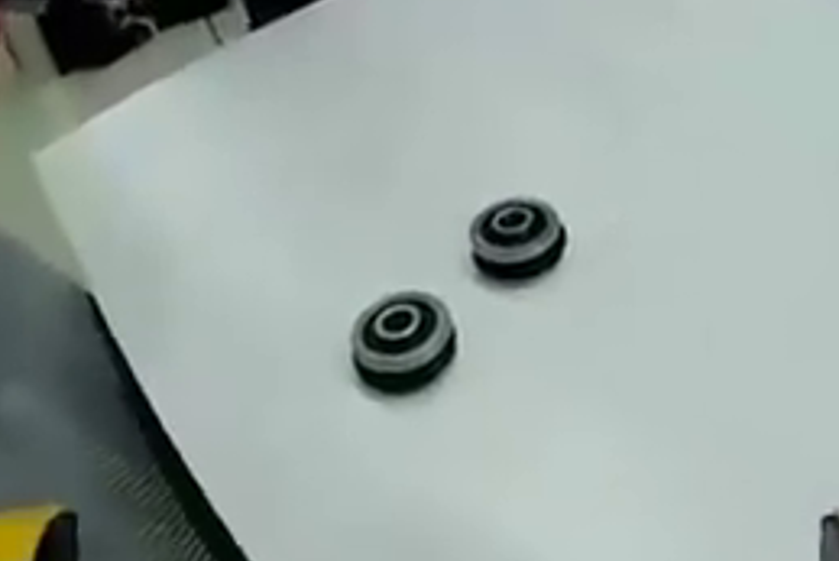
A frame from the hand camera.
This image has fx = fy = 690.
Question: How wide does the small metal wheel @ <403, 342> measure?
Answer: Around 4.3 centimetres across.

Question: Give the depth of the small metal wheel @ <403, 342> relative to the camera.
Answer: About 26.6 centimetres from the camera.

